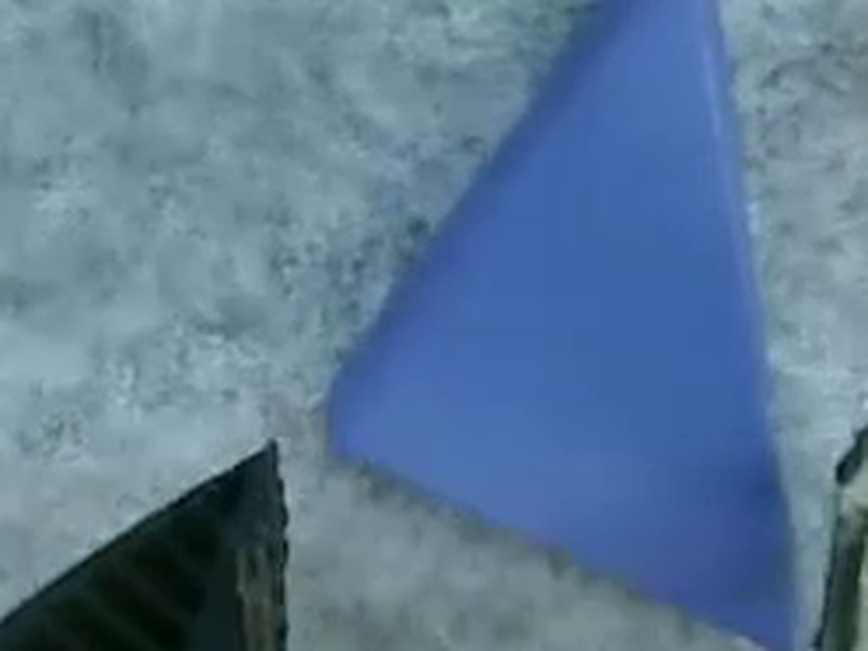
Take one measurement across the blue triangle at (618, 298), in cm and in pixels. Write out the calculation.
Physical span ≈ 3.0 cm
Edge pixels: (366, 331), (755, 281)
Span in the image = √((755 − 366)² + (331 − 281)²) = 392 px
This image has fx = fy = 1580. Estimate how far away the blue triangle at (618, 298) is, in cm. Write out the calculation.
Distance = focal length × physical span ÷ span in the image = 1580 × 3.0 ÷ 392 = 12.1 cm
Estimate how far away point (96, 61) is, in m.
0.114
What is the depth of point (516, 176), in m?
0.114
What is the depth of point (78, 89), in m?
0.115
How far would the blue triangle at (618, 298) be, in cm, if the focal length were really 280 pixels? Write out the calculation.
Distance = focal length × physical span ÷ span in the image = 280 × 3.0 ÷ 392 = 2.1 cm
